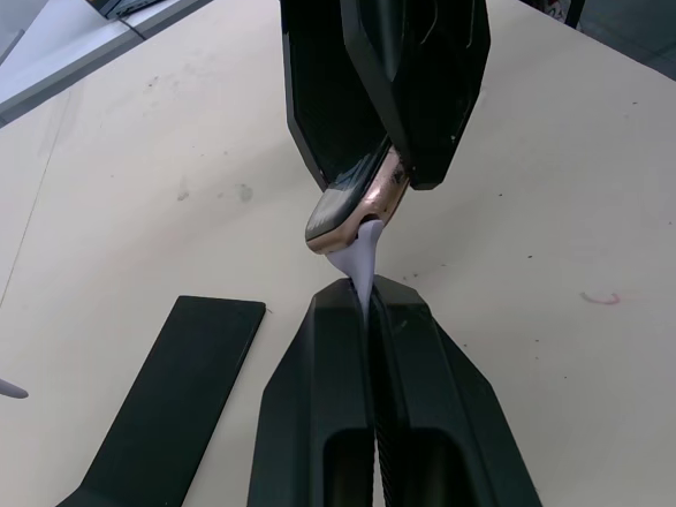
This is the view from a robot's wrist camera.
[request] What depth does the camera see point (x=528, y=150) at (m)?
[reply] 0.213
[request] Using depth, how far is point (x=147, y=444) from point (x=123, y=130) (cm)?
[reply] 33.7
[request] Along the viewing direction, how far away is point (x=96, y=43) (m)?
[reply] 0.789
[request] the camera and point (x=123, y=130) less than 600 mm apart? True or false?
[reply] True
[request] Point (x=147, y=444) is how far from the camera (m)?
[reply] 0.190
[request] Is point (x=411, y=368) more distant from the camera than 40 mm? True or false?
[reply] True
